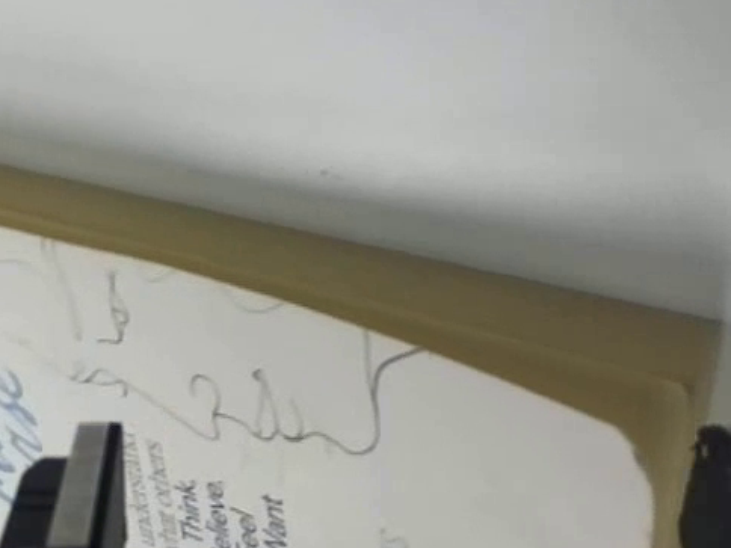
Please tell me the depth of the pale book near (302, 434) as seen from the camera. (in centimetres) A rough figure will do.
23
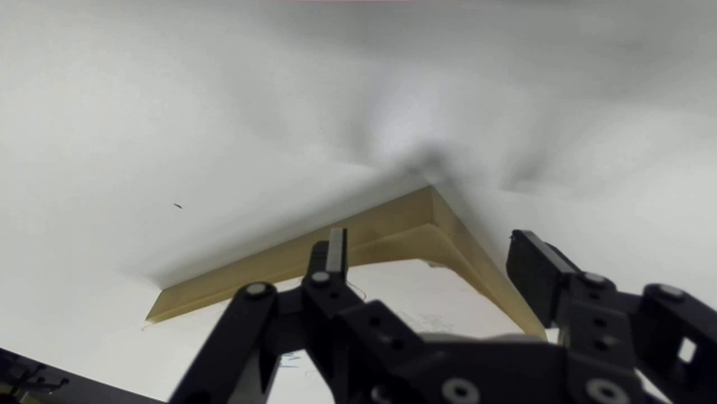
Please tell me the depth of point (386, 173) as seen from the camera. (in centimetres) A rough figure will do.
17
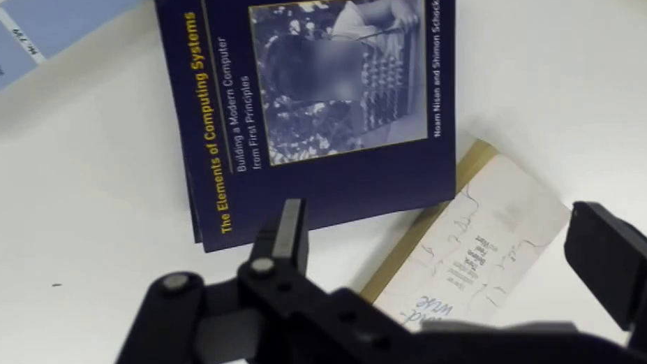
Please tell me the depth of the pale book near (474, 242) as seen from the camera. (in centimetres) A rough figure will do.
51
